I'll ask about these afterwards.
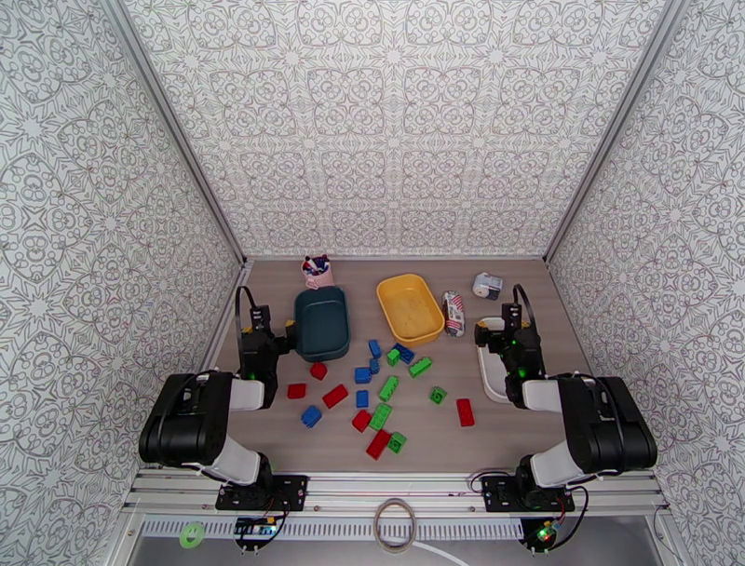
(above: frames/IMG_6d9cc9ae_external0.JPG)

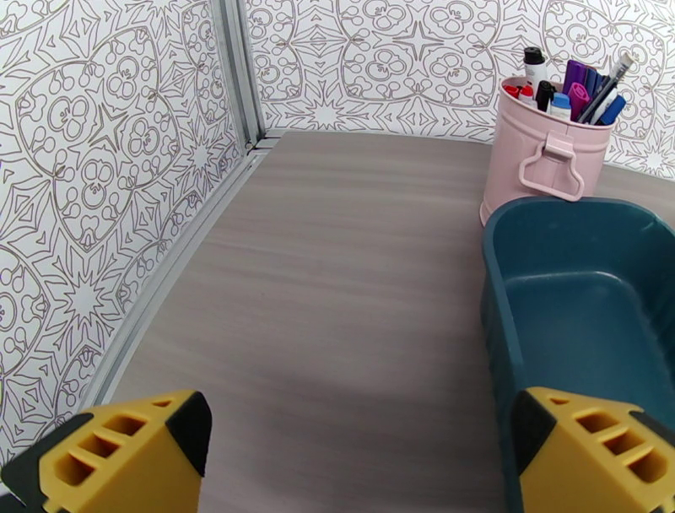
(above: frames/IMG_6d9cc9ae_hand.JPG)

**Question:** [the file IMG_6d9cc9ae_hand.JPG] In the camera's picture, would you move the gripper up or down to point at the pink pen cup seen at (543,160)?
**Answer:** up

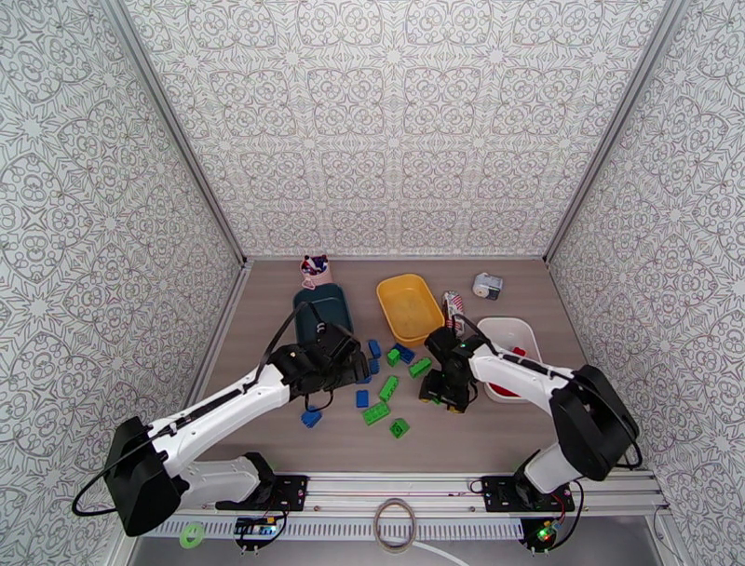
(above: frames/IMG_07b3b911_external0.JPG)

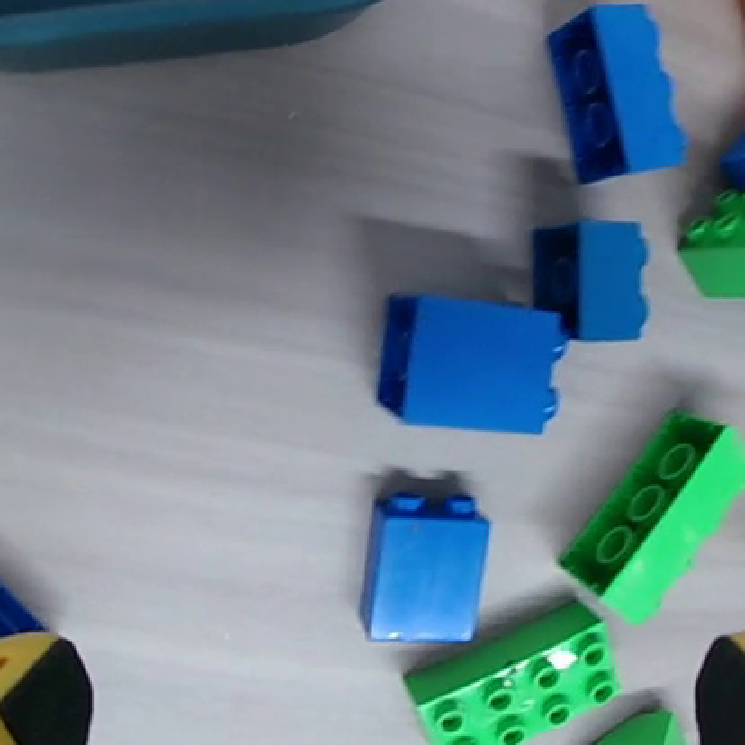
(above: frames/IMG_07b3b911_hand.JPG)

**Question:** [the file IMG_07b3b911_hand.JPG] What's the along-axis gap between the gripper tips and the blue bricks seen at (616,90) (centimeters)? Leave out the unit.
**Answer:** 14

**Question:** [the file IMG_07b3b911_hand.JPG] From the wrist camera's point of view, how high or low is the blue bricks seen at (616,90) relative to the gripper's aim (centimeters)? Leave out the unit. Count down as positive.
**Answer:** -6

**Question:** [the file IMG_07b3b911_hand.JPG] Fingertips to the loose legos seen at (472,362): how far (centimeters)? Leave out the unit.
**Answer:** 11

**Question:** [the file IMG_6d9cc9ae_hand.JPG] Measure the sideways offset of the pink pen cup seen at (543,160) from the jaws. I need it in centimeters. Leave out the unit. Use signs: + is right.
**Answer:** 12

